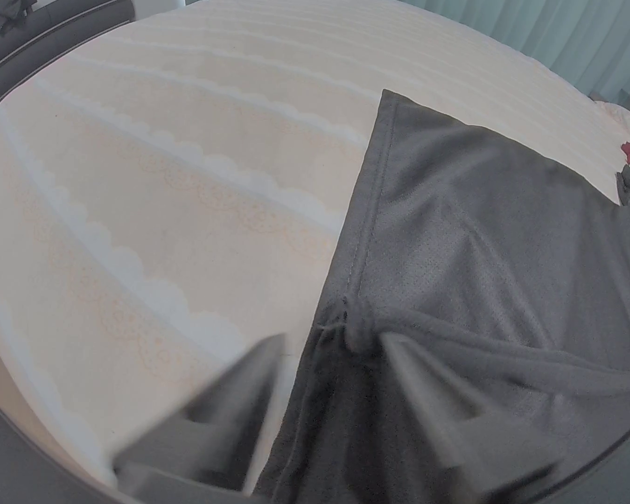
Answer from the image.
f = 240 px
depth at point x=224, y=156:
14.2 cm
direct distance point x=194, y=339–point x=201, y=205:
6.9 cm
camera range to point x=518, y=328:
11.7 cm
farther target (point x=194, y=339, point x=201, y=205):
Point x=201, y=205
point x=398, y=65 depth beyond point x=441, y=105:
4.2 cm
